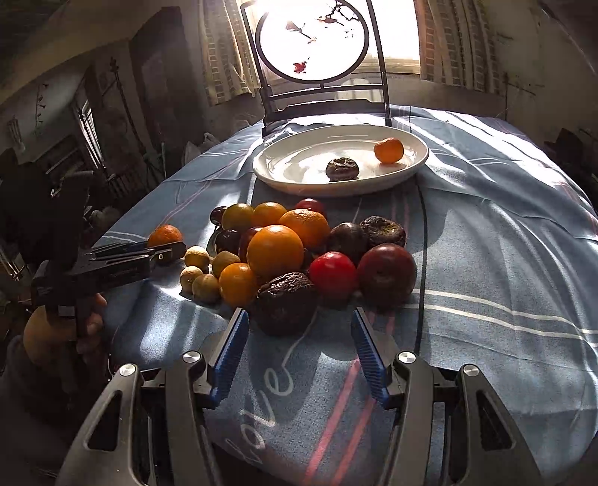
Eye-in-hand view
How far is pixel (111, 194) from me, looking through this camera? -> 246.4 cm or so.
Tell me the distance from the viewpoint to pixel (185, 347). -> Pixel (185, 347) sits about 13.1 cm away.
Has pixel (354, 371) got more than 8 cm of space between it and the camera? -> Yes.
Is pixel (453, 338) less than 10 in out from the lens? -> Yes.
